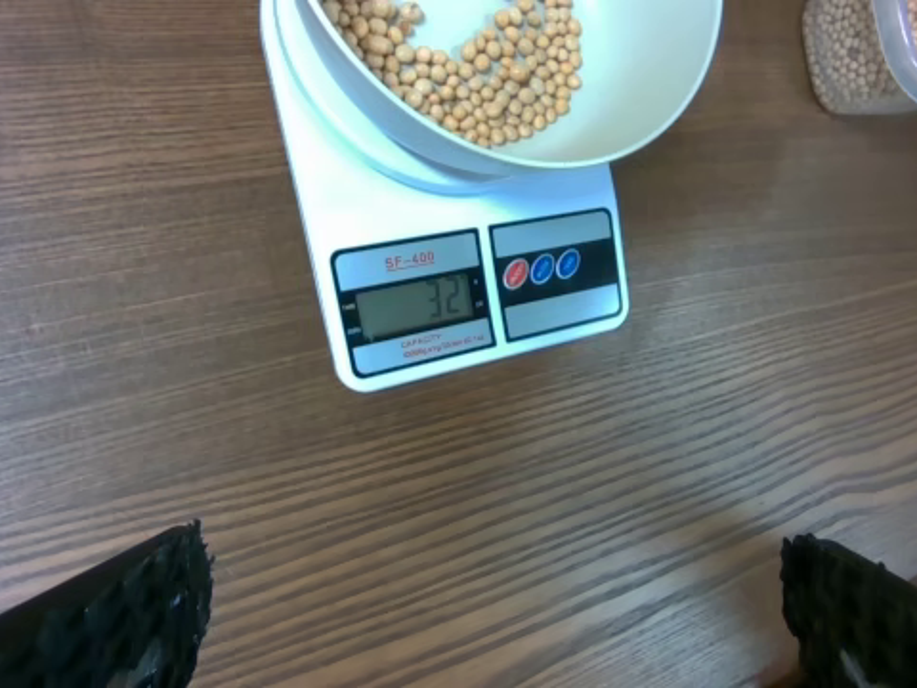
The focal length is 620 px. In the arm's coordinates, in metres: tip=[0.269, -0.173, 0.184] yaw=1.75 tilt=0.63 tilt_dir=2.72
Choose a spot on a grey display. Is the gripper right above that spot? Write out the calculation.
Grey display: pixel (409, 306)
Spot straight below the gripper: (340, 441)
Gap right in the image ≈ 0.026 m
Gap up in the image ≈ 0.060 m
Image right, in the arm's axes = (cos(yaw), sin(yaw)) = (cos(1.75), sin(1.75)) = (-0.178, 0.984)
Image up, in the arm's axes = (-sin(yaw), cos(yaw)) = (-0.984, -0.178)
Move = gap right × image right + gap up × image up = 0.026 × (-0.178, 0.984) + 0.060 × (-0.984, -0.178) = (-0.064, 0.015) m
Goal = tip + move = (0.269, -0.173) + (-0.064, 0.015) = (0.205, -0.158) m
Distance to move = √((-0.064)² + 0.015²) = 0.066 m
Lined up (within 0.02 m)? 0.066 ≥ 0.02, so no
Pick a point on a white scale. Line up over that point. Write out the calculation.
White scale: pixel (469, 264)
Spot straight below the gripper: (340, 441)
Gap right in the image ≈ 0.052 m
Gap up in the image ≈ 0.081 m
Image right, in the arm's axes = (cos(yaw), sin(yaw)) = (cos(1.75), sin(1.75)) = (-0.178, 0.984)
Image up, in the arm's axes = (-sin(yaw), cos(yaw)) = (-0.984, -0.178)
Move = gap right × image right + gap up × image up = 0.052 × (-0.178, 0.984) + 0.081 × (-0.984, -0.178) = (-0.089, 0.037) m
Goal = tip + move = (0.269, -0.173) + (-0.089, 0.037) = (0.180, -0.136) m
Distance to move = √((-0.089)² + 0.037²) = 0.096 m
Already lined up (within 0.02 m)? 0.096 ≥ 0.02, so no
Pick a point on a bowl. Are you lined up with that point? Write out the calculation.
Bowl: pixel (648, 39)
Spot straight below the gripper: (340, 441)
Gap right in the image ≈ 0.113 m
Gap up in the image ≈ 0.174 m
Image right, in the arm's axes = (cos(yaw), sin(yaw)) = (cos(1.75), sin(1.75)) = (-0.178, 0.984)
Image up, in the arm's axes = (-sin(yaw), cos(yaw)) = (-0.984, -0.178)
Move = gap right × image right + gap up × image up = 0.113 × (-0.178, 0.984) + 0.174 × (-0.984, -0.178) = (-0.191, 0.080) m
Goal = tip + move = (0.269, -0.173) + (-0.191, 0.080) = (0.078, -0.093) m
Distance to move = √((-0.191)² + 0.080²) = 0.207 m
Lined up (within 0.02 m)? 0.207 ≥ 0.02, so no
